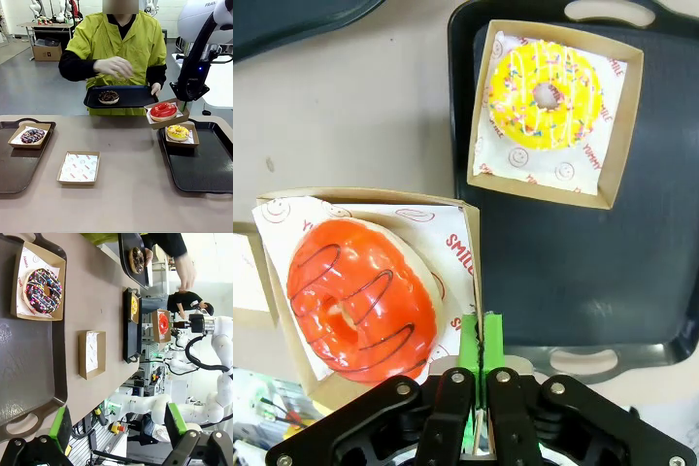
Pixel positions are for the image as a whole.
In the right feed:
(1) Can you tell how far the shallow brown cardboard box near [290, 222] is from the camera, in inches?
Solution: Approx. 6.3 inches
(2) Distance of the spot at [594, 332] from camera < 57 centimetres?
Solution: Yes
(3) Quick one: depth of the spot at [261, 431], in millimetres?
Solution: Approx. 833 millimetres
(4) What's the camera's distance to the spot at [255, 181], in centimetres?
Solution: Approx. 37.2 centimetres
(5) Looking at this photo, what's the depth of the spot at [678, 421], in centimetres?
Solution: Approx. 160.5 centimetres
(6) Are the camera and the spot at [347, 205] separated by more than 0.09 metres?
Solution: Yes
